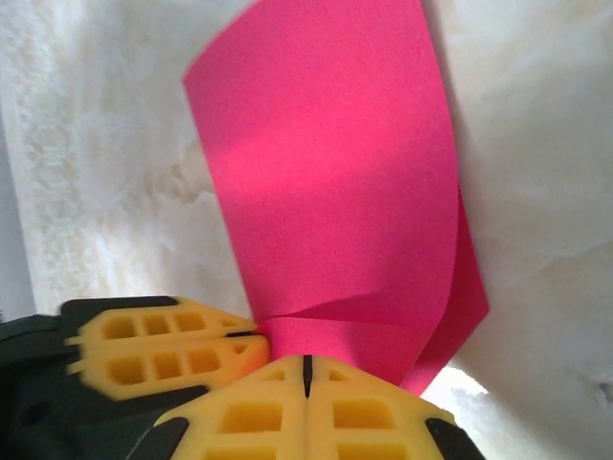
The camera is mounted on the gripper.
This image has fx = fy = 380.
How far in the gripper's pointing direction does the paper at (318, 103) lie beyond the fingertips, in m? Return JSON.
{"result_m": 0.052}
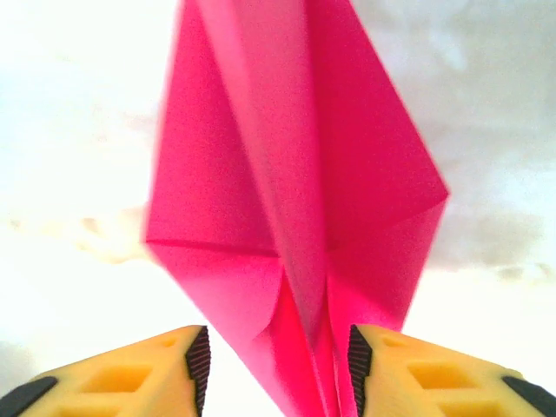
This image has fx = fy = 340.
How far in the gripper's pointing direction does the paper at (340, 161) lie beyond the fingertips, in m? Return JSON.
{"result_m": 0.052}
